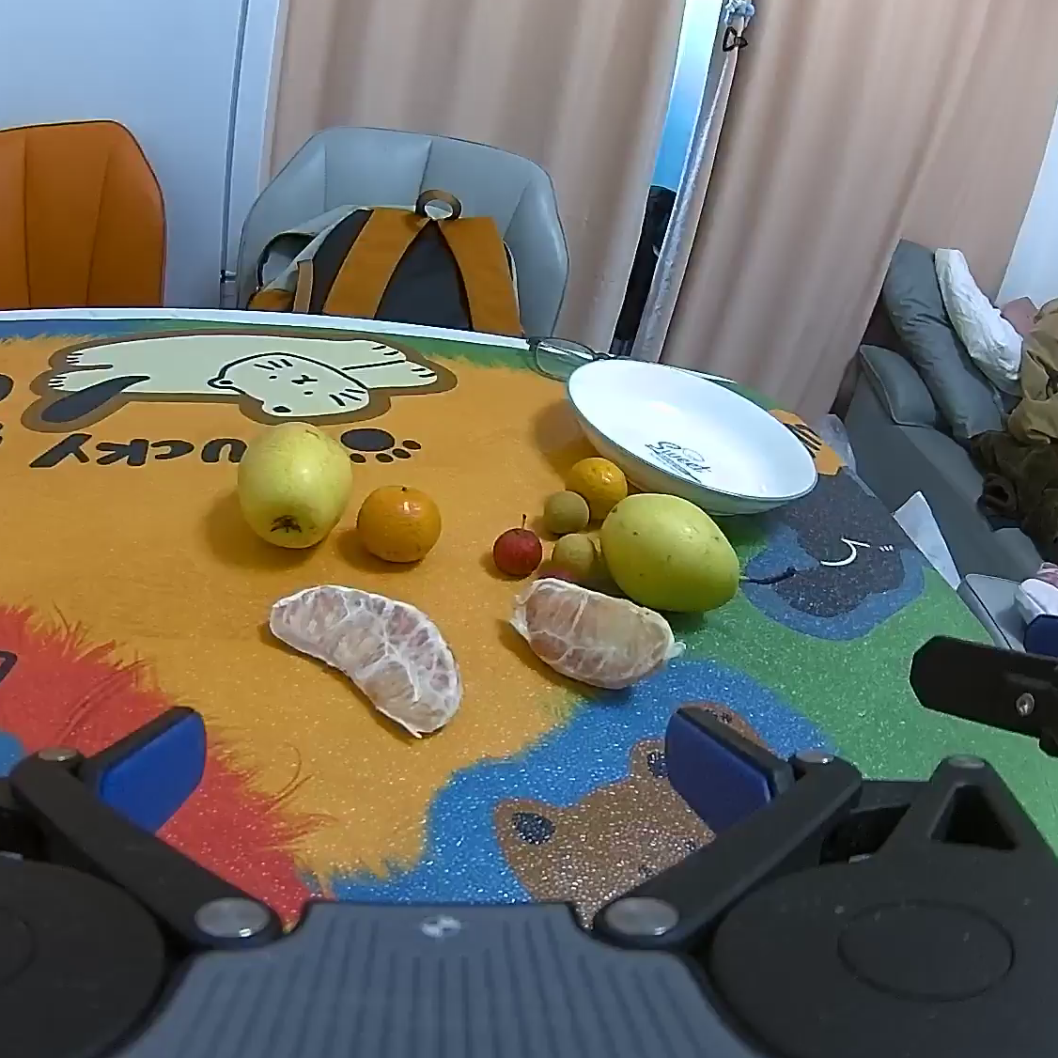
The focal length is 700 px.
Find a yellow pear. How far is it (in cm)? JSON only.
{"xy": [295, 482], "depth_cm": 33.6}
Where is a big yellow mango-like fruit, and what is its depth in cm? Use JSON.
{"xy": [671, 552], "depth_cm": 34.5}
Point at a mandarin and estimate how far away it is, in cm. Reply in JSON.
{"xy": [400, 524], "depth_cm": 35.8}
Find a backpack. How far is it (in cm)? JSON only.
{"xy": [408, 264], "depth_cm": 86.5}
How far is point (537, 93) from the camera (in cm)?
140.3
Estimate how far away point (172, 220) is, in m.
1.063
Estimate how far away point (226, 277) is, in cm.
114.8
